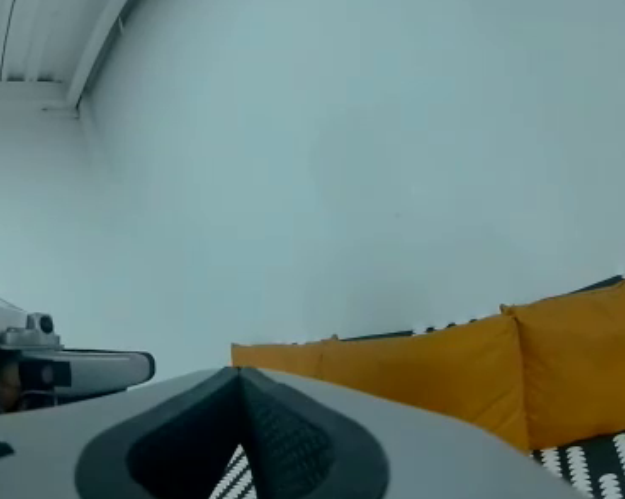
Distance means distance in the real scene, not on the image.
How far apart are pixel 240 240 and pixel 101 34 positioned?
64.86 inches

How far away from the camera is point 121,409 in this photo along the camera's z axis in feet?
0.18

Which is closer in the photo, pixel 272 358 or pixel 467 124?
pixel 467 124

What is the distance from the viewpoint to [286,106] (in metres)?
0.83

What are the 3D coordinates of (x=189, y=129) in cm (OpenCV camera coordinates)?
(-54.3, -55.9, 100.8)

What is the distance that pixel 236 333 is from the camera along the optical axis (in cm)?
117.2

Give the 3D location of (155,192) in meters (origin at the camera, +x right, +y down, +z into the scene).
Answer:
(-0.836, -0.313, 1.184)

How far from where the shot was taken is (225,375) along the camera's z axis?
9.6 cm

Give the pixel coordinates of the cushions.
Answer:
(493, 365)

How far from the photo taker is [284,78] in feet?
2.63

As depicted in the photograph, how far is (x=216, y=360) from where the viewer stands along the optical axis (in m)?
1.29

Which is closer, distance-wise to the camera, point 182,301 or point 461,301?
point 461,301

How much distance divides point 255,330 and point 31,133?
203.4 centimetres

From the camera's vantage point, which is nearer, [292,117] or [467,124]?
[467,124]

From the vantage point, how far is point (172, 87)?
3.232 ft

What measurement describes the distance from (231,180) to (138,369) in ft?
3.04

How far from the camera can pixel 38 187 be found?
1007 mm

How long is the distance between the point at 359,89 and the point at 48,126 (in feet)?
6.89
